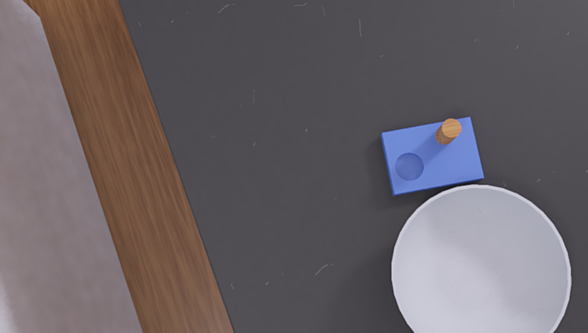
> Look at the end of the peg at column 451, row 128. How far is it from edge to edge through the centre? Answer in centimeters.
1.9 centimeters
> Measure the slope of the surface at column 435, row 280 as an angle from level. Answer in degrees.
3 deg
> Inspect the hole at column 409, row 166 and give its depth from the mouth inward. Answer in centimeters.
0.5 centimeters
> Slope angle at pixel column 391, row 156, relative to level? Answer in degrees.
1 deg
